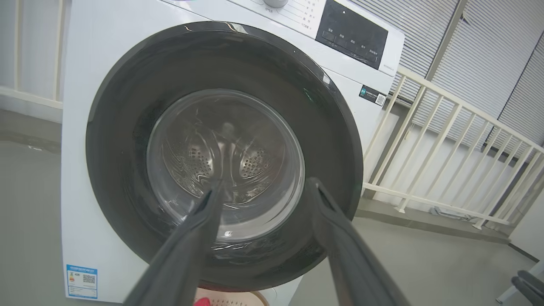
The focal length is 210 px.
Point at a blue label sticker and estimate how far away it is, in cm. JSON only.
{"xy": [82, 276], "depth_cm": 45.0}
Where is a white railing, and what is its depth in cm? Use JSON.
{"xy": [460, 179], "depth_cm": 169.9}
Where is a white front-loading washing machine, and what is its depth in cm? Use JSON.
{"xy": [229, 90], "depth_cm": 37.5}
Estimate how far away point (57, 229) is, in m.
0.634
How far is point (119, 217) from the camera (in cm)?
38.7
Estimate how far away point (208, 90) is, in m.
0.373
